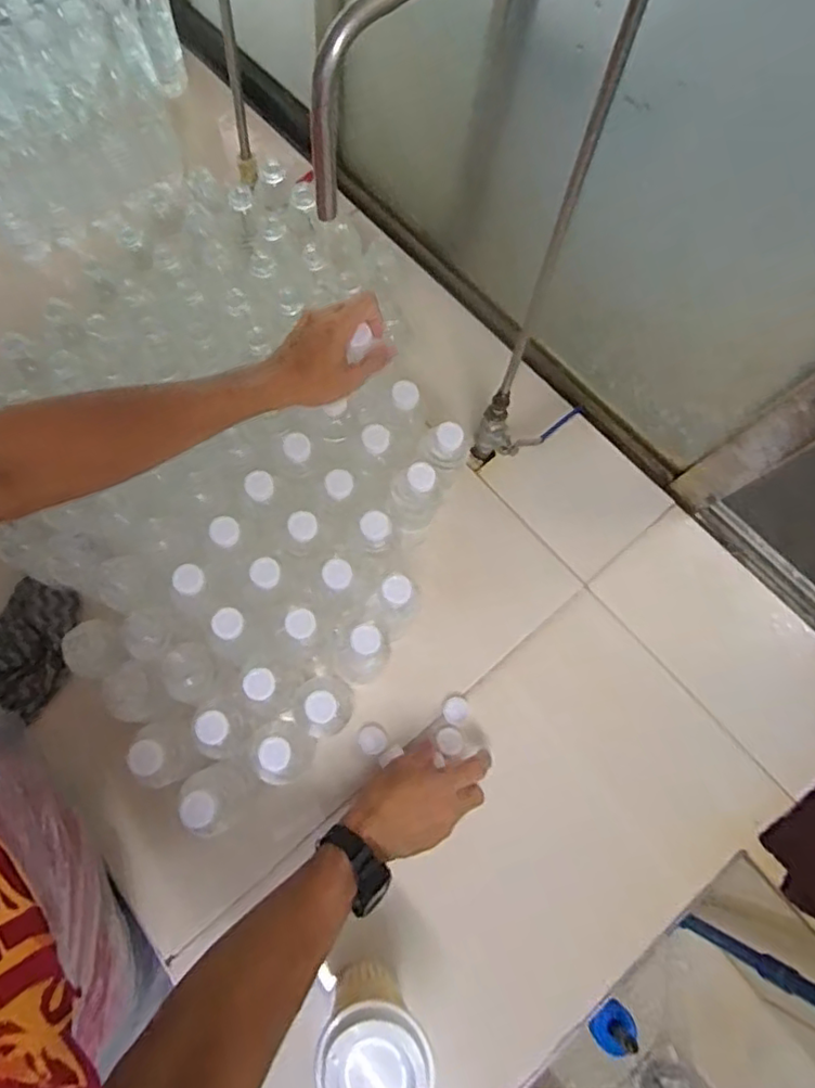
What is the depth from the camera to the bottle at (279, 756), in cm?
59.6
